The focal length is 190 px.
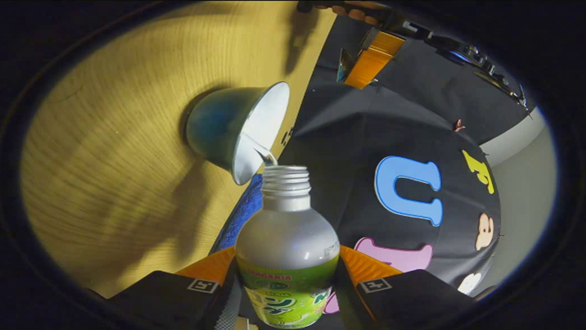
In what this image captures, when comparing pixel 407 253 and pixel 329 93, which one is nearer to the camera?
pixel 407 253

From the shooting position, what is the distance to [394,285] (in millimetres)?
61

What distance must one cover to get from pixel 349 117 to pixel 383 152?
0.583 feet

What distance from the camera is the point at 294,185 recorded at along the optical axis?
0.10 metres

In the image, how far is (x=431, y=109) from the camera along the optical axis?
48.3cm

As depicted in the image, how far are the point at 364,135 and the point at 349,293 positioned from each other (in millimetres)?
572

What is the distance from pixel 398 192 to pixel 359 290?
0.56m

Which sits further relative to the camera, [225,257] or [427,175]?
[427,175]

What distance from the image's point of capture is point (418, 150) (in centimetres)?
52.2

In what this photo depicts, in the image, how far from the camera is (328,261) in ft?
0.29

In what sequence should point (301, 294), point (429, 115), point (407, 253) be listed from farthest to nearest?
1. point (429, 115)
2. point (407, 253)
3. point (301, 294)

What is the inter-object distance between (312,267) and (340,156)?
0.55 meters

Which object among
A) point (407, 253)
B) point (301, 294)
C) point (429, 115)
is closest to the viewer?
point (301, 294)

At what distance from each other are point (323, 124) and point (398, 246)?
1.727 ft

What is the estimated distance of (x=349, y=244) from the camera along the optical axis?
0.46 meters

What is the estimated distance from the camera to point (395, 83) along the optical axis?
0.51m

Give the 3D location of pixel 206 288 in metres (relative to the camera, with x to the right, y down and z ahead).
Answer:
(-0.042, 0.068, 0.060)

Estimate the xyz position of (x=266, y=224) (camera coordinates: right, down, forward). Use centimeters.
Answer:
(-1.5, 3.8, 9.4)

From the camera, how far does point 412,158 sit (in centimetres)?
52.6

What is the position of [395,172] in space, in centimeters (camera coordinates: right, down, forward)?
(34.5, 2.4, 53.6)

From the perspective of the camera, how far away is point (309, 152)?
2.077 feet
